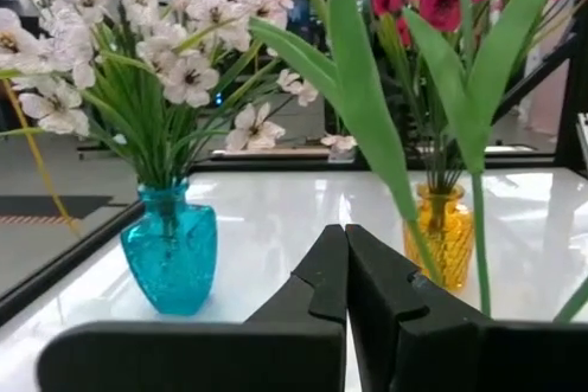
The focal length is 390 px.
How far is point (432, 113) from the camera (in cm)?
33.2
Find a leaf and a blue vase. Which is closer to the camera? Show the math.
Leaf: at (362, 108), depth ≈ 14.4 cm
Blue vase: at (170, 239), depth ≈ 35.3 cm
Comparison: 14.4 < 35.3
Answer: leaf
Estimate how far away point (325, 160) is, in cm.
80.6
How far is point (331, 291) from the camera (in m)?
0.068
